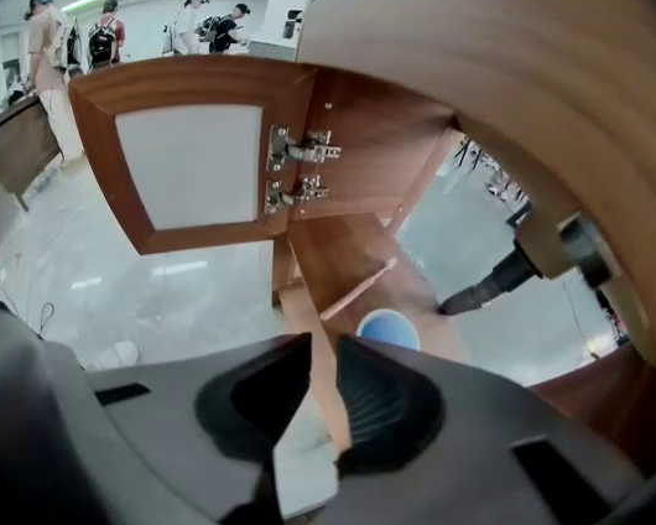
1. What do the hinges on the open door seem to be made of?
They seem to be made of shiny, silvery metal.
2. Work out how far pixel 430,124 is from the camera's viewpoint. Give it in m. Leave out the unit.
0.266
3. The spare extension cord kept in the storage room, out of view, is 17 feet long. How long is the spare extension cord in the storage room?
The spare extension cord is 17 feet long.
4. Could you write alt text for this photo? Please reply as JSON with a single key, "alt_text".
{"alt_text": "Wide-angle view past a dark gripper toward an open wooden cabinet holding a blue round object and a thin pink stick-like item, with people in the background."}
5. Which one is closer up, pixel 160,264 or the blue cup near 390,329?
blue cup near 390,329
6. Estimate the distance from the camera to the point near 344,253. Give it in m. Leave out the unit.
0.345
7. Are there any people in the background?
Yes, several people are standing at the top left of the photo.
